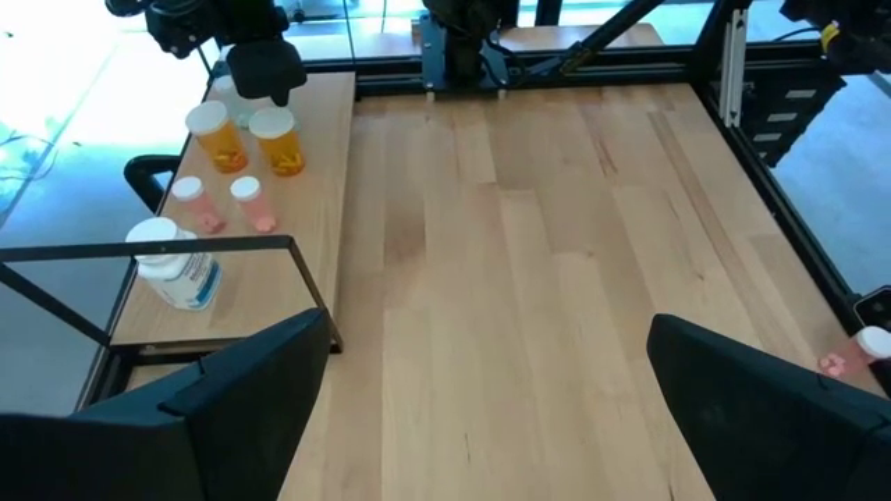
Q1. How far does the larger white labelled bottle located at (174, 265) sit to either side of the jaws (millimeters)?
A1. left 238

Q2. Along the line the hand is pointing, how far ahead of the fingertips does the larger white labelled bottle located at (174, 265) lie (millimeters)? Just the number.
A2. 247

